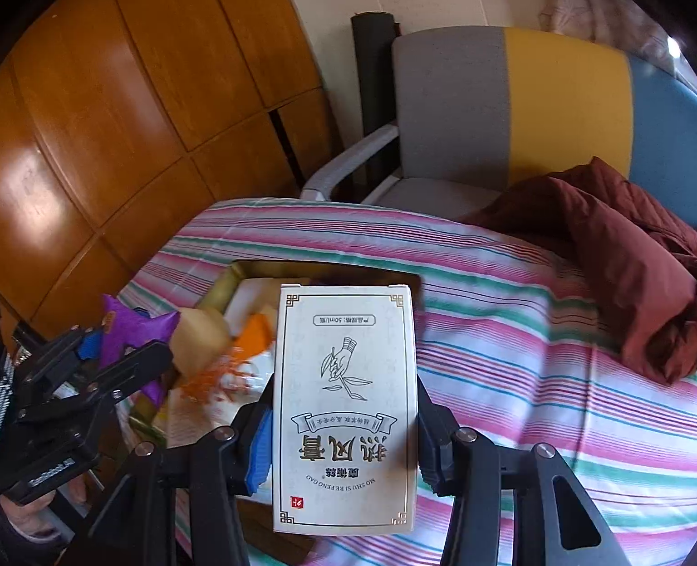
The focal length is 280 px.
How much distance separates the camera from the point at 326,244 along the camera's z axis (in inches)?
17.05

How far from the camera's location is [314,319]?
102 millimetres

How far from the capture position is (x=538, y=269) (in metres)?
0.29

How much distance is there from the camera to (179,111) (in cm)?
67.4

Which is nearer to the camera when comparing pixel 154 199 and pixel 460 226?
pixel 460 226

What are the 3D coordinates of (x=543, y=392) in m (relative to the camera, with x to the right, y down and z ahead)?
(0.187, 0.099, 0.203)

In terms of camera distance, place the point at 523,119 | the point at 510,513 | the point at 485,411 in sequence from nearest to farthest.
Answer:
1. the point at 510,513
2. the point at 485,411
3. the point at 523,119

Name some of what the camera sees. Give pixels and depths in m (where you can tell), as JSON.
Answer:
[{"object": "white carton", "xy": [346, 397], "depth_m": 0.091}, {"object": "dark red jacket", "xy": [618, 251]}]

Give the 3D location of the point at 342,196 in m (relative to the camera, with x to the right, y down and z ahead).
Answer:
(-0.029, -0.433, 1.346)

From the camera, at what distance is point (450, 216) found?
0.72m

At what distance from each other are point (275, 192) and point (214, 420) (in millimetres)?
1085

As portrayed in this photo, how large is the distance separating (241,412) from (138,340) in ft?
0.28

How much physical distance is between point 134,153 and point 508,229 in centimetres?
98.8

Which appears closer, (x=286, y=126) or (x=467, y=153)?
(x=467, y=153)

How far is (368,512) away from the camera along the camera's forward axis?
2.90 inches

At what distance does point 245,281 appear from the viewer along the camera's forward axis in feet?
1.28

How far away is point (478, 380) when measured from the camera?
22.5 centimetres

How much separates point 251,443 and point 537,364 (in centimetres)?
26.8
